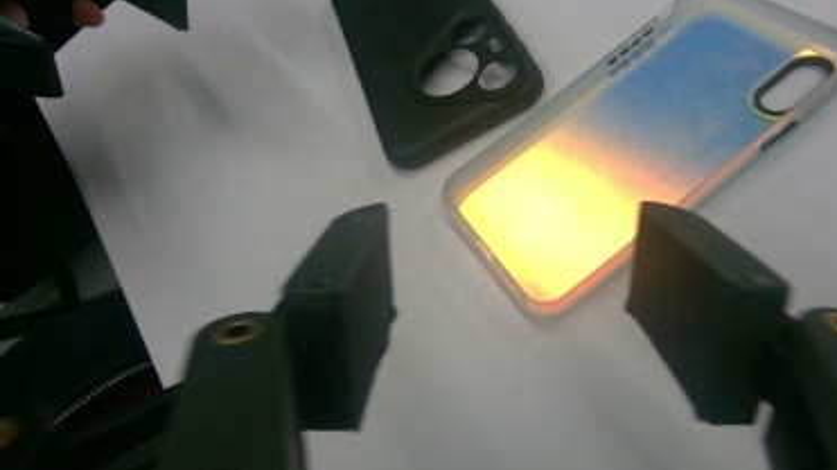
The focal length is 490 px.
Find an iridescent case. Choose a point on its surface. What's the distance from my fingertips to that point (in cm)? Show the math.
Where the fingertips would meet: at (516, 279), depth ~ 11.2 cm
Iridescent case: at (666, 118), depth ~ 19.1 cm
Ahead = object depth - fingertip depth = 19.1 - 11.2 = 7.9 cm
Right of the fingertips ~ 6.5 cm
Down from the fingertips ~ -5.8 cm
Straight-line distance = sqrt(ahead**2 + right**2 + down**2) = sqrt(7.9**2 + 6.5**2 + (-5.8)**2) = 11.8 cm
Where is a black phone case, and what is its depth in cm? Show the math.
Pixel: (407, 19)
Edge pixels: (361, 78), (508, 27)
Span in the image = sqrt((508 - 361)**2 + (78 - 27)**2) = 156 px
Physical span ~ 7.7 cm
Distance from the camera = focal length * physical span / span in the image = 490 * 7.7 / 156 = 24.2 cm
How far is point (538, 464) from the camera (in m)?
0.152
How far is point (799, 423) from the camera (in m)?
0.066
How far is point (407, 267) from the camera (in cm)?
20.0
